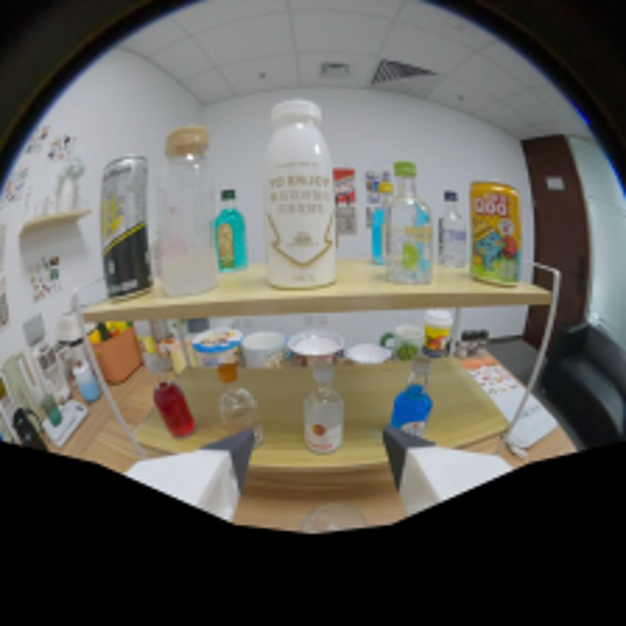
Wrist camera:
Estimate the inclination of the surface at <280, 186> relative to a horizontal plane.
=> 88 degrees.
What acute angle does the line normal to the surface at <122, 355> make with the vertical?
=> 82 degrees.
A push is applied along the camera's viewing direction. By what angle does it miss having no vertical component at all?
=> 20 degrees.
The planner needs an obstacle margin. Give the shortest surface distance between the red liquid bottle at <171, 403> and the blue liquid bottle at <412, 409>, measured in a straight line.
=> 216 mm.
